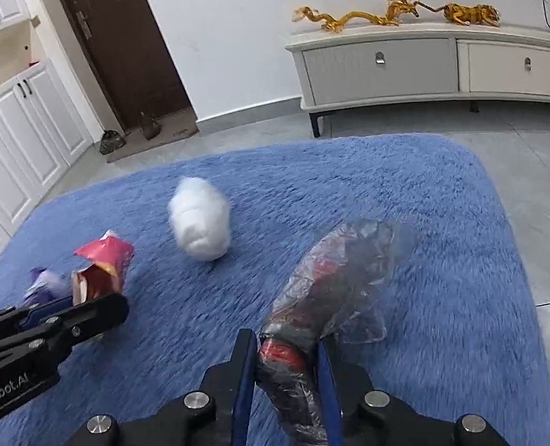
> Tell me which of point (302, 67) and point (70, 401) is more distant from the lens.
Point (302, 67).
> So is point (142, 9) further from the camera than 3 meters, would you say? (Y/N)
N.
> Give the pixel coordinates of a pink wrapper.
(102, 268)
